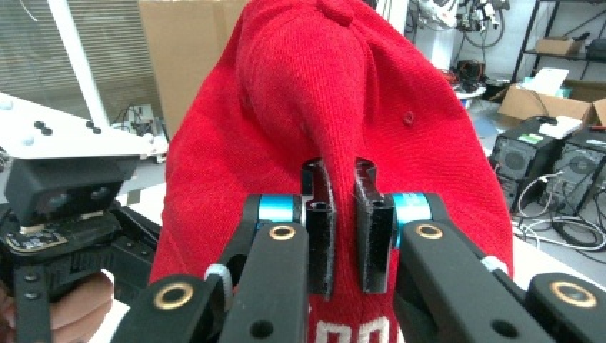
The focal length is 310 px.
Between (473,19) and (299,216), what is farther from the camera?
(473,19)

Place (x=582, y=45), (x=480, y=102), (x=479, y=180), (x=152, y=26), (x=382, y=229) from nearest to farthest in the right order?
(x=382, y=229) → (x=479, y=180) → (x=152, y=26) → (x=582, y=45) → (x=480, y=102)

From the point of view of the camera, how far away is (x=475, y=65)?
289.0cm

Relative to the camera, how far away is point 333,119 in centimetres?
9.5

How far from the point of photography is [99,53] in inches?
85.87

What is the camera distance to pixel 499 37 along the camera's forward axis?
2.852 metres

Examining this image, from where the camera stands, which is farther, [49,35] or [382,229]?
[49,35]

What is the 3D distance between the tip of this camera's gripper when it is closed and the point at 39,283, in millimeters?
144

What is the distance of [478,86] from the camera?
285.7 cm

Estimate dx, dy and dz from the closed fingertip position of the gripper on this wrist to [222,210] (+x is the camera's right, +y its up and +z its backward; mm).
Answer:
(-38, -6, 0)

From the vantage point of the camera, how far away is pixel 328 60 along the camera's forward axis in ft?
0.343

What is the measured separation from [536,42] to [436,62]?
30.62 inches

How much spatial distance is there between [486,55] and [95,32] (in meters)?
3.333

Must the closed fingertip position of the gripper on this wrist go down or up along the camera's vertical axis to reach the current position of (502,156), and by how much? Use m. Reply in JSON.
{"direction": "up", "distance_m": 0.079}

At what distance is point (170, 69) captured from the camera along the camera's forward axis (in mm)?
1651

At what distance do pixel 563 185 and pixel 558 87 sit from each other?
1155mm

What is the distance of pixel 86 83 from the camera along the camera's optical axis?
6.922 ft

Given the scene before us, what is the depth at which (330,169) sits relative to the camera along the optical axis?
9.2 centimetres

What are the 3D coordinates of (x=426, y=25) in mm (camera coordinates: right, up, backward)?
(1082, 1277, -2673)

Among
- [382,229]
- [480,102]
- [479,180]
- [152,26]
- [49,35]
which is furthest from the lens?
[480,102]

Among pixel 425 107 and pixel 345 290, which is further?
pixel 425 107

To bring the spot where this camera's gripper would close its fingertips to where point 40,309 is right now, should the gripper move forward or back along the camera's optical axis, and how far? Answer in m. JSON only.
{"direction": "forward", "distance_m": 0.024}

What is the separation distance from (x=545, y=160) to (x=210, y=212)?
1.688 meters

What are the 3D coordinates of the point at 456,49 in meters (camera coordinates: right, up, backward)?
(1.506, 1.196, -3.000)

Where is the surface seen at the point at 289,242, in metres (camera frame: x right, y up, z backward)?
(-0.003, -0.015, -0.067)

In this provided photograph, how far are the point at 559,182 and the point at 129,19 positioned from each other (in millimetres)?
2772

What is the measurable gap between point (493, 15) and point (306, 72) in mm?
3292
